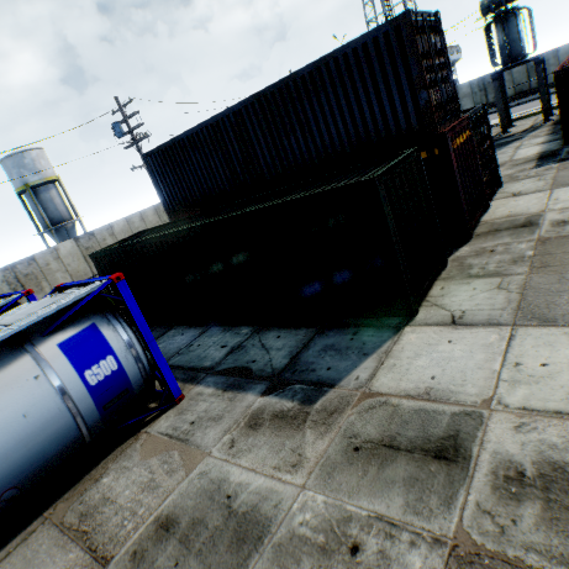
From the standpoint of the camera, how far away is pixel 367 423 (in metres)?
5.96

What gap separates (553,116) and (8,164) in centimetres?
4443

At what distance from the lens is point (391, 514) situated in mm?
4558

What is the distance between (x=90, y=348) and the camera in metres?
7.14

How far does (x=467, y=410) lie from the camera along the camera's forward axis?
5.56m

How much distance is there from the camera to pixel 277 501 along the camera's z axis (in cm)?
524

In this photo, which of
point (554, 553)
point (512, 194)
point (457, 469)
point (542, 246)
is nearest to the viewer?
point (554, 553)

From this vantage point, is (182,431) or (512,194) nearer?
(182,431)

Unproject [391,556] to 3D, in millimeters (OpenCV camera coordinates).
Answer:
(1077, 2746, 4149)

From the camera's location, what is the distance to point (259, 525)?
5003 mm

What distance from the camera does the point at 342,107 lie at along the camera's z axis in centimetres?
1137

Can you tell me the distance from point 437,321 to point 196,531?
548 cm

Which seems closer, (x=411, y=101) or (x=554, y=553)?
(x=554, y=553)

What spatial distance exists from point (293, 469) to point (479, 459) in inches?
94.1

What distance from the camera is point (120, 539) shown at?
5545 millimetres

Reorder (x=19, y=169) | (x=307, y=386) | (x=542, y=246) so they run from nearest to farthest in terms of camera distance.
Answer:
1. (x=307, y=386)
2. (x=542, y=246)
3. (x=19, y=169)

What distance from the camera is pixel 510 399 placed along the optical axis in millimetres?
5476

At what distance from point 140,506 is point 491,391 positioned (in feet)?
17.8

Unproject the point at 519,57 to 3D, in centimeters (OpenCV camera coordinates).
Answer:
(1315, -1283, 2234)

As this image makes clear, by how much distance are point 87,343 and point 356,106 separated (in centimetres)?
924

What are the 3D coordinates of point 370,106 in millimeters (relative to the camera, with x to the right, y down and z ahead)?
(2379, -4963, 10927)

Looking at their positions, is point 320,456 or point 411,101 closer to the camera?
point 320,456

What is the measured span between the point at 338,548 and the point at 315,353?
4180 mm
